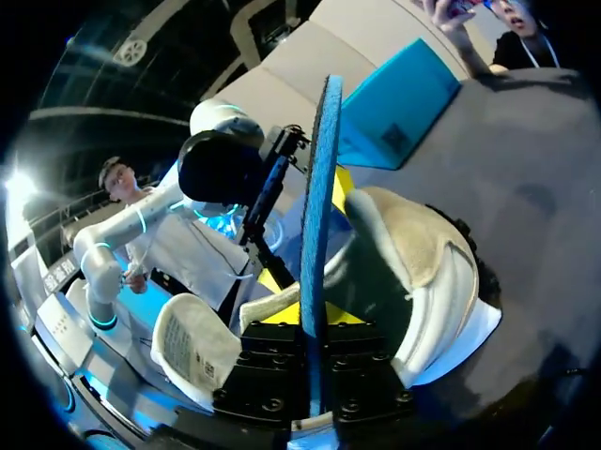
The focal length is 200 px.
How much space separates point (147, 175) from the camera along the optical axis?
3.973m

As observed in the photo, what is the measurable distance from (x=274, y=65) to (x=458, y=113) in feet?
6.946

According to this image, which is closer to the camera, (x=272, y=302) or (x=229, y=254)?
(x=272, y=302)

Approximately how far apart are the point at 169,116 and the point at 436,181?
577.6 centimetres

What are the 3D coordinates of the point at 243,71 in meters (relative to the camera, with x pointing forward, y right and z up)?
(3.730, -1.859, 4.223)

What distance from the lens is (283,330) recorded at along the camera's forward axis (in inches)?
3.10

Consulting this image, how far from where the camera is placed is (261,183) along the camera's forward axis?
0.199m

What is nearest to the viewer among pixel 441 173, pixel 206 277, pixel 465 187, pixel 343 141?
pixel 465 187

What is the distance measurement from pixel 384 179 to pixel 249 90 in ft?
6.190

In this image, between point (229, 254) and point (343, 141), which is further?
point (229, 254)

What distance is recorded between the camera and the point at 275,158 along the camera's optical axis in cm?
18.2

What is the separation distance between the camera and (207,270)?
0.837 m

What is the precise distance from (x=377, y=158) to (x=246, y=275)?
70.9cm

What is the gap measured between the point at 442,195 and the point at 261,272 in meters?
0.226

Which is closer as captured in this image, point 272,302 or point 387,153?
point 272,302

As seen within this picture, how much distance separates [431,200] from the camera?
0.668 feet

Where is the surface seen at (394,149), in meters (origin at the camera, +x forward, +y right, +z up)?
(0.294, 0.137, 0.137)

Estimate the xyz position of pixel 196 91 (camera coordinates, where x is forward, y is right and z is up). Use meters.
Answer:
(3.496, -3.040, 3.623)

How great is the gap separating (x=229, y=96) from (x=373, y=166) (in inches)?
70.83

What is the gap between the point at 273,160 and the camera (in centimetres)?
18.3

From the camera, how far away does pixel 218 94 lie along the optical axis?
1390 millimetres

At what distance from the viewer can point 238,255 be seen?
3.056ft

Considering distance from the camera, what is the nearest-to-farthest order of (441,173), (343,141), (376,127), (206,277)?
(441,173) < (376,127) < (343,141) < (206,277)
